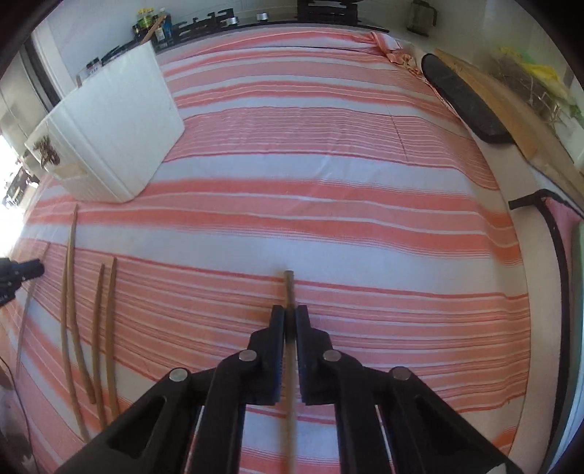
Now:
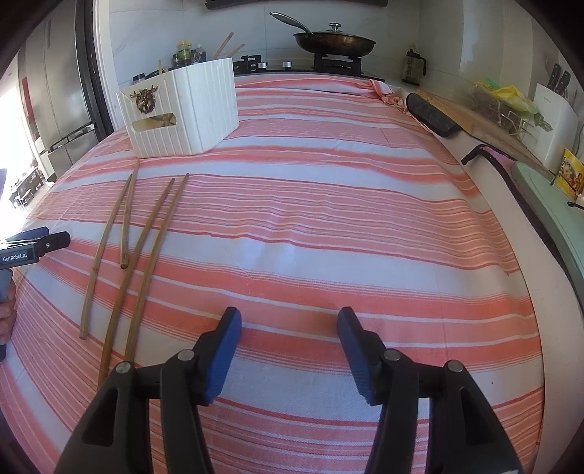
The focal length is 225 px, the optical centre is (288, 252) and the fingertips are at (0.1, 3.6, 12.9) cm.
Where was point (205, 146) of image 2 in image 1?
[134, 188]
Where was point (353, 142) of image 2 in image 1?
[349, 159]
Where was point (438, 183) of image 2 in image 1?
[471, 257]
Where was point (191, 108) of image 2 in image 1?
[94, 154]
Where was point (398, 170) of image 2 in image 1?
[416, 226]
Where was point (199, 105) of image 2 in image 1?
[105, 145]
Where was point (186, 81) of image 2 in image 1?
[72, 124]
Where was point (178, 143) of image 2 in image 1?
[101, 192]
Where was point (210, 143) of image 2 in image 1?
[140, 181]
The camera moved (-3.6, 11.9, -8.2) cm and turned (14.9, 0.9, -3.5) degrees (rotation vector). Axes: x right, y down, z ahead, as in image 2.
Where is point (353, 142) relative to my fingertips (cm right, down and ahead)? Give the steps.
Same point in image 1: (349, 159)
Lens distortion: too large to triangulate
Depth by eye: about 26.6 cm
Right of the camera: about 8.7 cm
Down from the camera: about -14.7 cm
From the fingertips = (right, down, depth) - fingertips = (8.7, -14.7, 26.6) - (0.1, 3.6, 12.9) = (8.6, -18.3, 13.7) cm
Between the fingers? no
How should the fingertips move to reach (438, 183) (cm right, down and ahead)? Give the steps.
Same point in image 1: (471, 257)
Lens distortion: too large to triangulate
Depth by eye: about 20.0 cm
Right of the camera: about 16.7 cm
Down from the camera: about -7.6 cm
From the fingertips = (right, down, depth) - fingertips = (16.7, -7.6, 20.0) - (0.1, 3.6, 12.9) = (16.6, -11.2, 7.1) cm
Between the fingers? no
